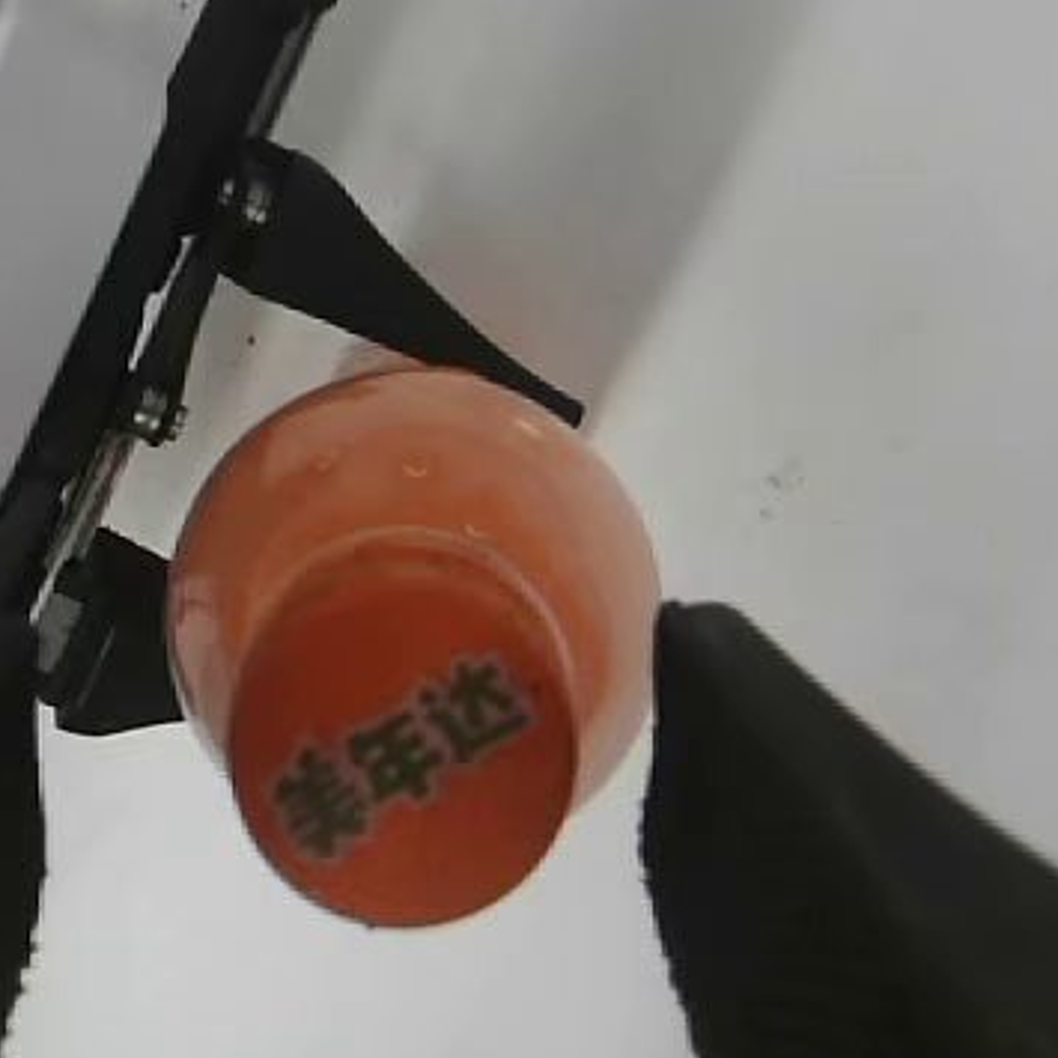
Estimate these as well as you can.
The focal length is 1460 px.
the orange cap camera range (m): 0.119
the orange cap grip opening (m): 0.028
